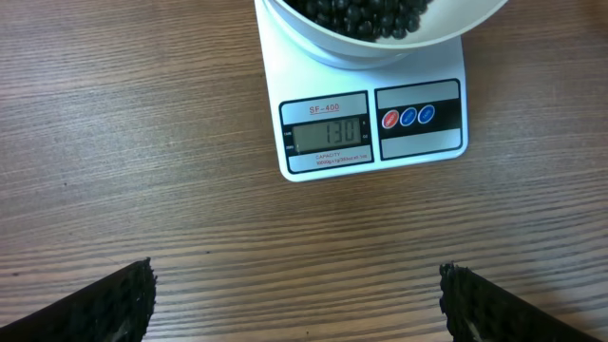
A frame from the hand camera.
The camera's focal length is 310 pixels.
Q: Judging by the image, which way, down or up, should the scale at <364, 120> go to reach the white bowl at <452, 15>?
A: up
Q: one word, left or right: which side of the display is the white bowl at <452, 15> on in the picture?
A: right
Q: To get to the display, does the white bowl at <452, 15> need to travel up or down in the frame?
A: down
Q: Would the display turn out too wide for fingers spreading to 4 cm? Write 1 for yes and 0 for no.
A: 0
